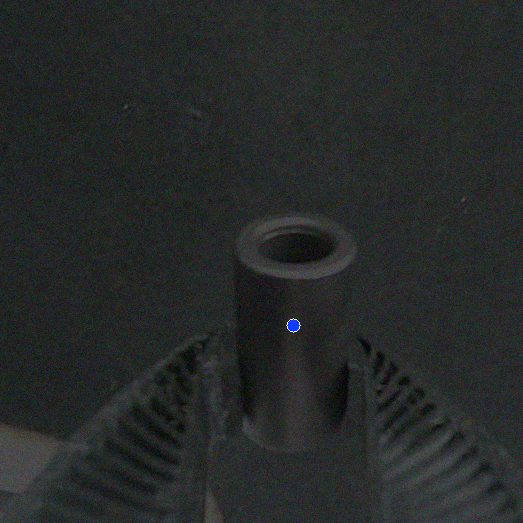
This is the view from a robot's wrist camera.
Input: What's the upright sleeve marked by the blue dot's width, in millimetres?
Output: 18 millimeters
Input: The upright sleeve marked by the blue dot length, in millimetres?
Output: 42 millimeters
